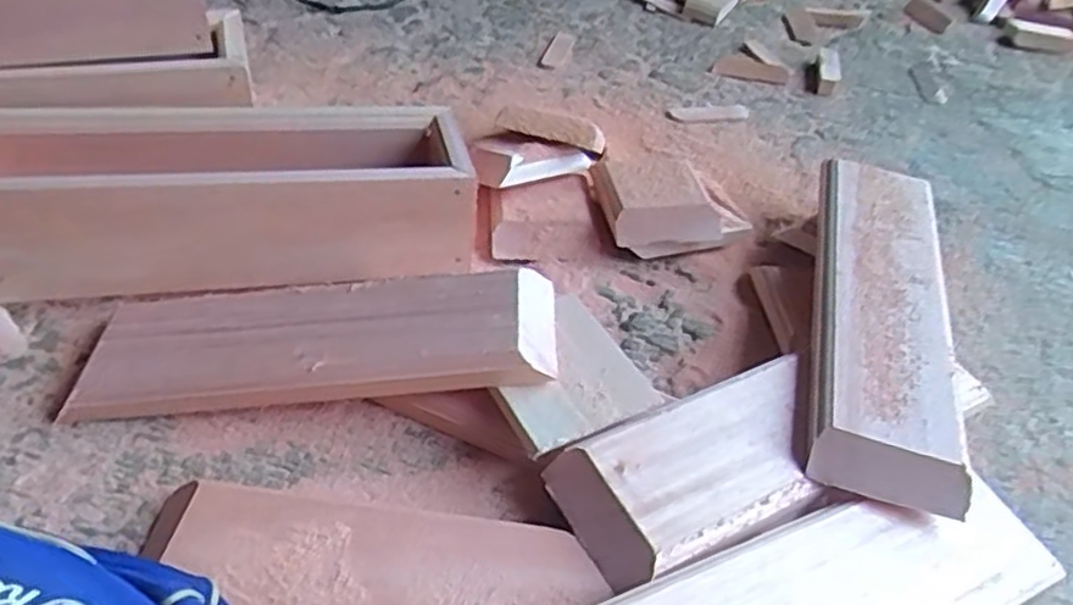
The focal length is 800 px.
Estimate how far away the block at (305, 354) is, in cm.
64.4
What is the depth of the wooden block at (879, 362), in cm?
69.2
